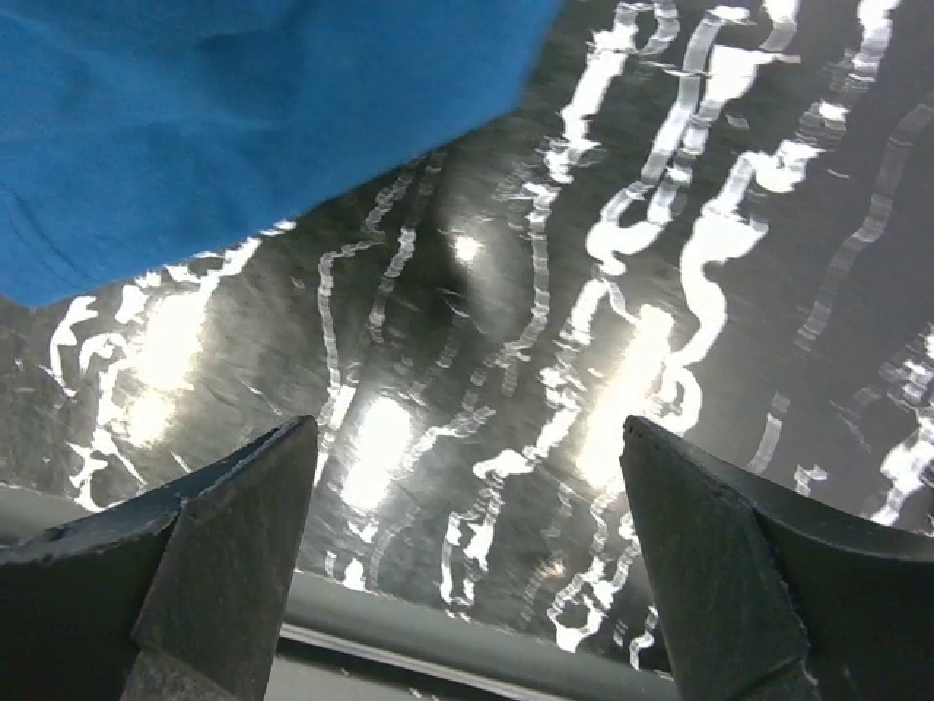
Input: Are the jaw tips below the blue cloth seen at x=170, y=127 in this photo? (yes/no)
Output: Yes.
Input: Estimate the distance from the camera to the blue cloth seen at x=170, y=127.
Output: About 18.6 centimeters.
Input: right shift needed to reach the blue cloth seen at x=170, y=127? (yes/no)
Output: No.
